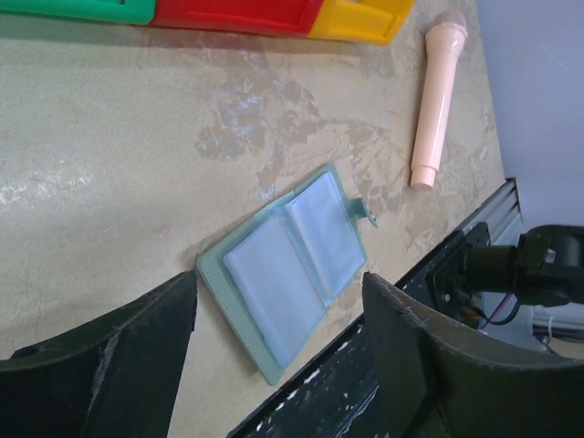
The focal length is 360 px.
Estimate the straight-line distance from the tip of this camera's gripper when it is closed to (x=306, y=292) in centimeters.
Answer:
12.8

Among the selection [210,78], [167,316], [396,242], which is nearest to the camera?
[167,316]

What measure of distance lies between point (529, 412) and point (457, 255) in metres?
0.454

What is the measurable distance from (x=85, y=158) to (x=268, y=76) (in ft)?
0.488

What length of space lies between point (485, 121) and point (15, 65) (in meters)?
0.643

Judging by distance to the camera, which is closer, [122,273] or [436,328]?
[436,328]

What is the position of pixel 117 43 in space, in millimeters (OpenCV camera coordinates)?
(-102, -101, 198)

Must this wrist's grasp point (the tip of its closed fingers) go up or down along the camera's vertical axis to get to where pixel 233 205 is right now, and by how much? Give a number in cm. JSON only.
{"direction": "up", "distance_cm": 3.6}

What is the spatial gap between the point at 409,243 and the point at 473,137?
0.884ft

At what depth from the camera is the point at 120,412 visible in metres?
0.084

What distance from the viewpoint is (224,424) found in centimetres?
23.3

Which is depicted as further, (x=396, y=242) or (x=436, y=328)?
(x=396, y=242)

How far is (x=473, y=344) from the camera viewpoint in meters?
0.077

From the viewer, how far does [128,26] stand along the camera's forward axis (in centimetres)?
20.3

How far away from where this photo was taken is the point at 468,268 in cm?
46.8

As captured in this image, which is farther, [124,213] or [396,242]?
[396,242]

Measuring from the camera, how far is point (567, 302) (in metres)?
0.373

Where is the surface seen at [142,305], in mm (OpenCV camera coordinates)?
(-45, 24, 104)

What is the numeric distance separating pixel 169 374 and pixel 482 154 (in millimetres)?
607

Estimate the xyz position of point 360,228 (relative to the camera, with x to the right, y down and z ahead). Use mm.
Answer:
(61, 6, 345)

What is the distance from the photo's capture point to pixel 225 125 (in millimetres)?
245

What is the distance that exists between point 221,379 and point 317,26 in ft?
0.845

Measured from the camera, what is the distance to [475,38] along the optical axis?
1.954 feet

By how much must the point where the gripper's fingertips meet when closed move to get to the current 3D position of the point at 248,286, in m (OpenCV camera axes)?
(-0.024, 0.017, 0.082)

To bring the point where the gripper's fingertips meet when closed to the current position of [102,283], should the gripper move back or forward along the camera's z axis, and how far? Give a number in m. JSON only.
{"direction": "forward", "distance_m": 0.039}

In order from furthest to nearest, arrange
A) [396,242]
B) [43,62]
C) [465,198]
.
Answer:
1. [465,198]
2. [396,242]
3. [43,62]

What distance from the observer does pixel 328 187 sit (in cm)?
29.7
